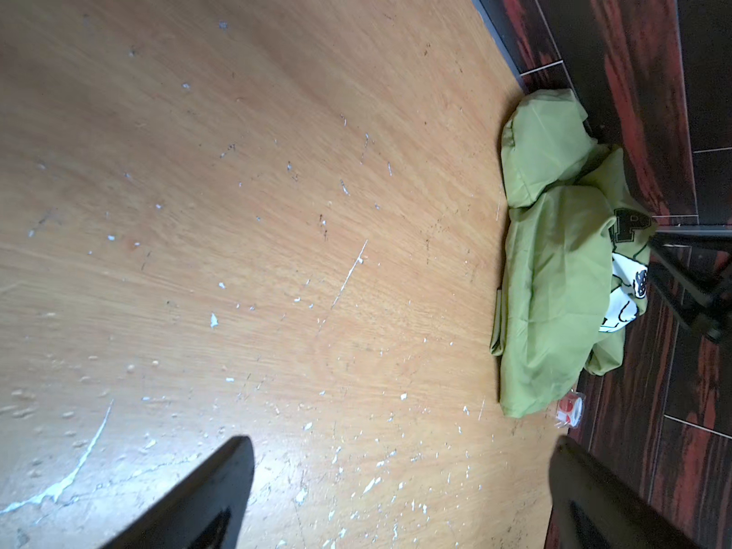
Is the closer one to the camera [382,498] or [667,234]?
[382,498]

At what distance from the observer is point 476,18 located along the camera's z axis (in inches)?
12.79

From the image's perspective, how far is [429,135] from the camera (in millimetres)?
299

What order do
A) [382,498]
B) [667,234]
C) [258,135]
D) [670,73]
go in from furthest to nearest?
1. [667,234]
2. [670,73]
3. [382,498]
4. [258,135]

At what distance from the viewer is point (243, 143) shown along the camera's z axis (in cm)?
20.3

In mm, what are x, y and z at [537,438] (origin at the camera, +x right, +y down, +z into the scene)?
(312, 278, 526)

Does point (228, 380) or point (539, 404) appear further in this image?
point (539, 404)

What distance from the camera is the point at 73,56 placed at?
6.25 inches

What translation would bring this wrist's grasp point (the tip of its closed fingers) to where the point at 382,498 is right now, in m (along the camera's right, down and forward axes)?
(0.009, 0.156, 0.210)

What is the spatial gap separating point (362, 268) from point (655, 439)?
0.713 m

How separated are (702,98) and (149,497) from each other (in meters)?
0.640

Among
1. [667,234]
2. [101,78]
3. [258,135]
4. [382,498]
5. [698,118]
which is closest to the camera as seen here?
[101,78]

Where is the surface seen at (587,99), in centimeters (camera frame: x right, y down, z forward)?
(31.1, -22.9, 40.5)

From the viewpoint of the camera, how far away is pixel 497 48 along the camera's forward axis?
352 millimetres

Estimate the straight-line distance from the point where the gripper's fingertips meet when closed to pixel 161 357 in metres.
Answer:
0.156

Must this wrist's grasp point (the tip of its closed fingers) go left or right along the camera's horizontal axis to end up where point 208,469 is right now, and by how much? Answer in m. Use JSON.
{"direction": "left", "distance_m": 0.045}

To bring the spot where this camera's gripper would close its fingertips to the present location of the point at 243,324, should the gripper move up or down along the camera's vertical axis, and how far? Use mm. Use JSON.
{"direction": "up", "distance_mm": 21}

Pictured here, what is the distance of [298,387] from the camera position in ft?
0.785

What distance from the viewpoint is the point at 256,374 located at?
8.66 inches

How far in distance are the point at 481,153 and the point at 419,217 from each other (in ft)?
0.417

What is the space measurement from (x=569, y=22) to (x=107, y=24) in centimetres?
40.9

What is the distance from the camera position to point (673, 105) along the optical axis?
360 mm

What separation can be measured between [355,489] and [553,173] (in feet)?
1.320

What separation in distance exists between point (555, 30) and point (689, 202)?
44.5 cm

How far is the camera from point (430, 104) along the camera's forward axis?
0.972 feet

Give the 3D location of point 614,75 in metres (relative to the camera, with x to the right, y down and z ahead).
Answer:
(0.309, -0.232, 0.356)
